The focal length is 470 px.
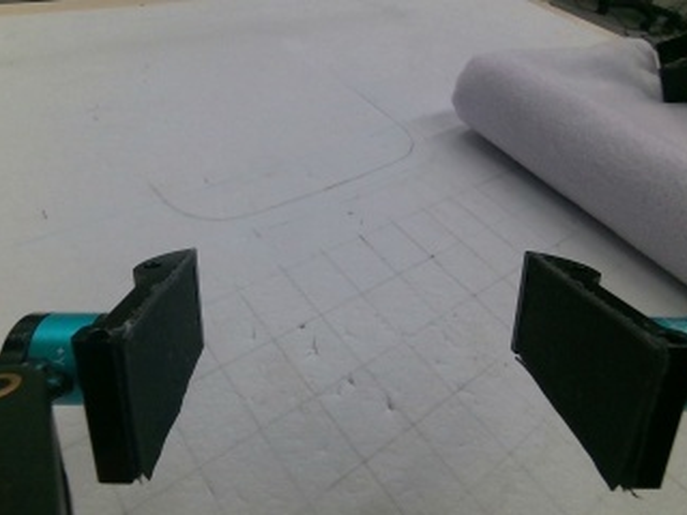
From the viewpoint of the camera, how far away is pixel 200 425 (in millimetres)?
130

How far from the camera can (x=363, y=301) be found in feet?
0.57

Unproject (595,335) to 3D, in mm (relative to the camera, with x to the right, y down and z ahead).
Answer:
(40, 13, 77)

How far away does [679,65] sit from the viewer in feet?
0.97

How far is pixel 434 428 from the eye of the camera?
145 millimetres

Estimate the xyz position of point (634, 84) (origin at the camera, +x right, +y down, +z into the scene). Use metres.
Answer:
(0.175, -0.105, 0.292)

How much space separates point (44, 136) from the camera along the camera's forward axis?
20.3 cm

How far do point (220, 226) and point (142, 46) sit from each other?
16.9 cm

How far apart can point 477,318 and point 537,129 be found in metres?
0.11

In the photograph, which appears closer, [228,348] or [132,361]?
[132,361]

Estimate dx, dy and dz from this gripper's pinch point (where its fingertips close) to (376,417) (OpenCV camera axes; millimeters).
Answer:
(8, 42, 30)

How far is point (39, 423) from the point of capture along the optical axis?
0.178ft

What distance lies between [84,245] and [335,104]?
165 millimetres

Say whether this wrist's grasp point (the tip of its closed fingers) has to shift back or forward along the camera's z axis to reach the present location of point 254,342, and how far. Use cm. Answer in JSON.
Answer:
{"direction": "forward", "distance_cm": 3.9}

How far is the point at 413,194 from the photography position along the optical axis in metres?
0.23

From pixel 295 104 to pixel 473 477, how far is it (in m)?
0.21

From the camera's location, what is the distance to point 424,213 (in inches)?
8.59

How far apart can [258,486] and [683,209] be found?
0.641 feet

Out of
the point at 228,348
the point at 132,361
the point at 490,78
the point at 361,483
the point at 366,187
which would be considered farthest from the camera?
the point at 490,78

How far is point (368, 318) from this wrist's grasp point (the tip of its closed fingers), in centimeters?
5.7

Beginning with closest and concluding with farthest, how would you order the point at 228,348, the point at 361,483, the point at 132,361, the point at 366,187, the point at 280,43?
the point at 132,361, the point at 361,483, the point at 228,348, the point at 366,187, the point at 280,43

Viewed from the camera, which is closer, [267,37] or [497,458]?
[497,458]

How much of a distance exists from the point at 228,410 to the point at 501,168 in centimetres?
19.5

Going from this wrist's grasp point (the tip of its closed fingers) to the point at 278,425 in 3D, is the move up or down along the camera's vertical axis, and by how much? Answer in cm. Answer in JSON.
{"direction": "down", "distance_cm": 4.2}

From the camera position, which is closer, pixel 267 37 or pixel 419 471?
pixel 419 471

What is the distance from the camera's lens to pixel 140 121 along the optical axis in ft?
0.74

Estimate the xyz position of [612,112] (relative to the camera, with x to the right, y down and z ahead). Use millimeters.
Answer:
(127, -69, 227)
